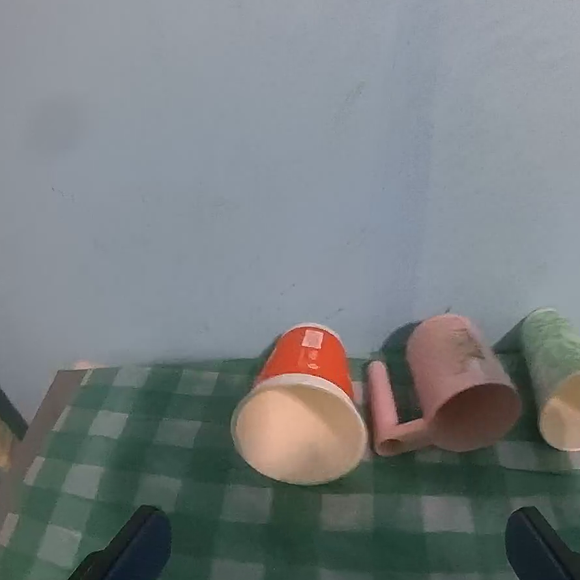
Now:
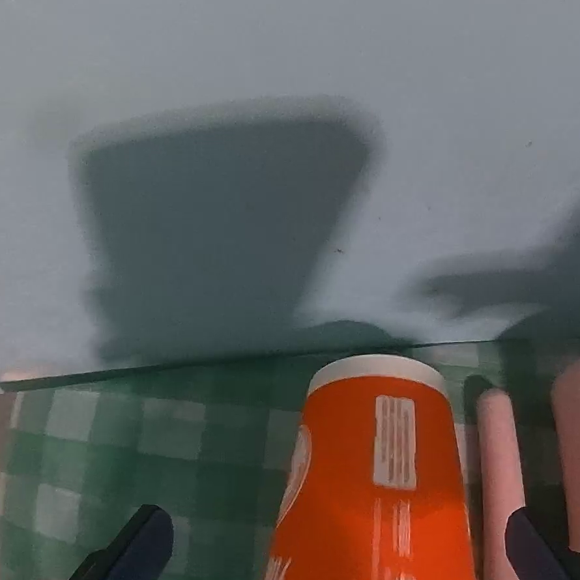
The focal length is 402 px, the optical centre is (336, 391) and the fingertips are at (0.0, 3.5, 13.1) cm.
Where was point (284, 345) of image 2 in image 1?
[258, 347]
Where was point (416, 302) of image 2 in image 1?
[331, 315]
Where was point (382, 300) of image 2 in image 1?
[314, 313]
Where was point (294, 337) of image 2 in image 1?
[264, 340]
